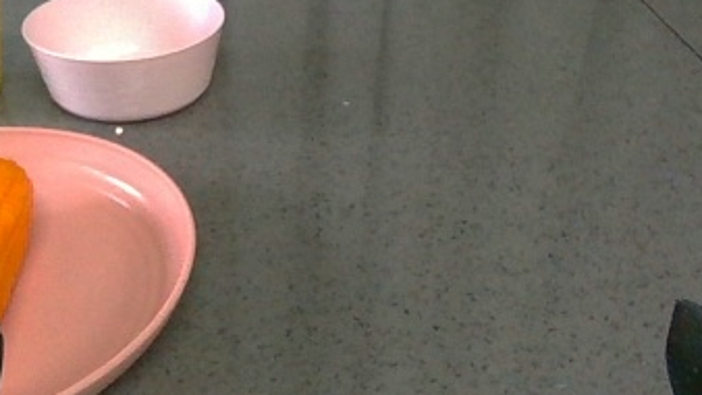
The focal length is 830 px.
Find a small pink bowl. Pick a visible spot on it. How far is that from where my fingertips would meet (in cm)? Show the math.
Where the fingertips would meet: at (307, 322), depth ~ 10.0 cm
Small pink bowl: at (104, 34), depth ~ 55.9 cm
Forward = object depth - fingertip depth = 55.9 - 10.0 = 45.9 cm
Right of the fingertips ~ -10.0 cm
Down from the fingertips ~ -9.2 cm
Straight-line distance = sqrt(forward**2 + right**2 + down**2) = sqrt(45.9**2 + (-10.0)**2 + (-9.2)**2) = 47.9 cm
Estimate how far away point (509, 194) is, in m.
0.417
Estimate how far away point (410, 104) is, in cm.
50.5
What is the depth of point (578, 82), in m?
0.528
